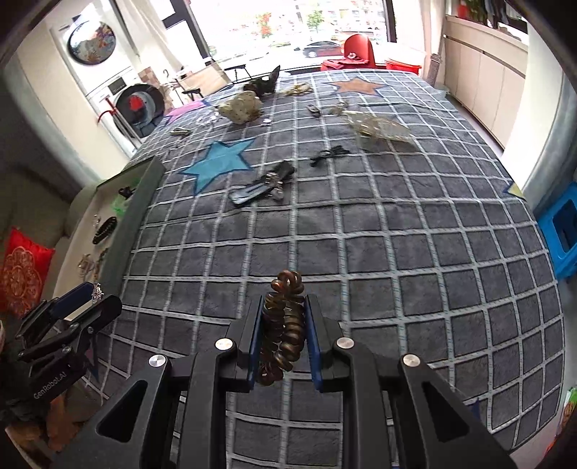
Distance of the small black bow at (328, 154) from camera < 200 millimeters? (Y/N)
N
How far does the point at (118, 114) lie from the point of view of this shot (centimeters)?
Roughly 84.1 centimeters from the viewpoint.
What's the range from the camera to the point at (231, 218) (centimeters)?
Depth: 23.3 centimeters.
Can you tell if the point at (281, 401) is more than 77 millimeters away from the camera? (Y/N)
Y
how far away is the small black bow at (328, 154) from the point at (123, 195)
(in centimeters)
33.2 centimeters
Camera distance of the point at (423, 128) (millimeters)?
Approximately 249 millimeters.
